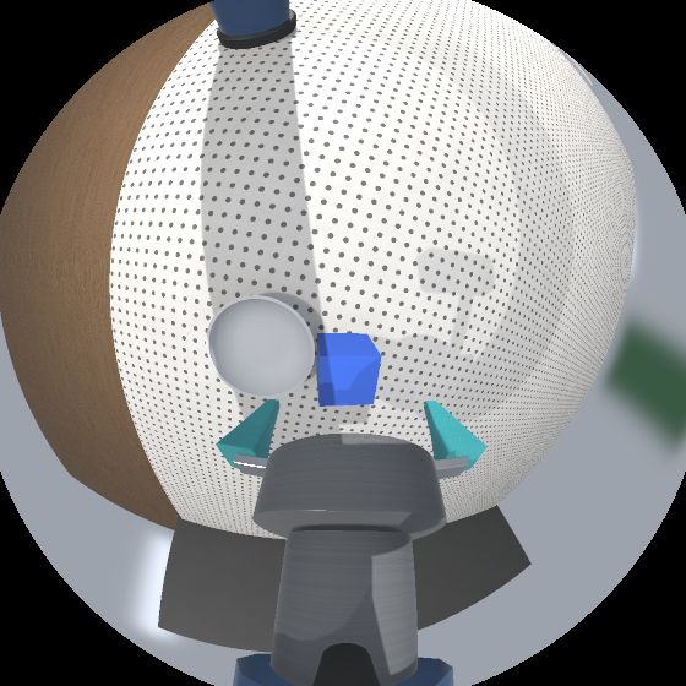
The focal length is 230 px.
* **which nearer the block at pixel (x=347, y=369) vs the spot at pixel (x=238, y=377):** the block at pixel (x=347, y=369)
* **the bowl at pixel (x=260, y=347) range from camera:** 21.4 cm
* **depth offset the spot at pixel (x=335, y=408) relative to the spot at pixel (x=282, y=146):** 11.9 cm
